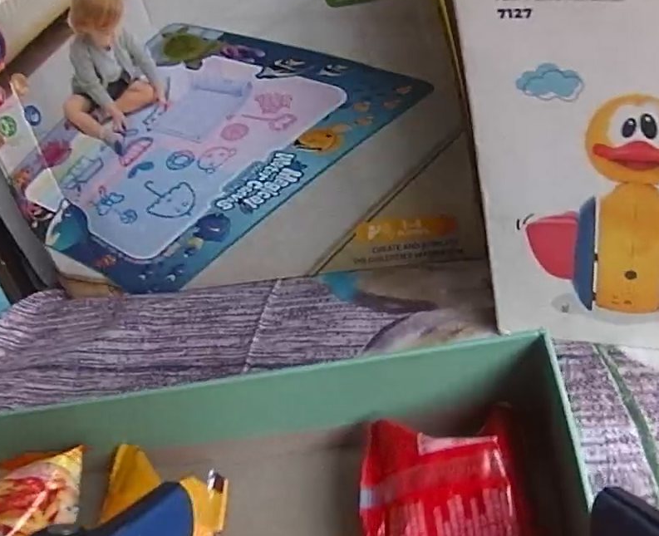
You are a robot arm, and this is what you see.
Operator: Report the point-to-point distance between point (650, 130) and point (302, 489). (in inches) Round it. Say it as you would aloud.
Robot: eight inches
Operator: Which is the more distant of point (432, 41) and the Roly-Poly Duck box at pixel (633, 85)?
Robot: point (432, 41)
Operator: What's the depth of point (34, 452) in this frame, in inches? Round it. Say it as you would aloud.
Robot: twelve inches
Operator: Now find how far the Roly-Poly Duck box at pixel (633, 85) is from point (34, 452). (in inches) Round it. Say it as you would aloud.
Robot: thirteen inches
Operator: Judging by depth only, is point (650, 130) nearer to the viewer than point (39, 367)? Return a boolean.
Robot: true
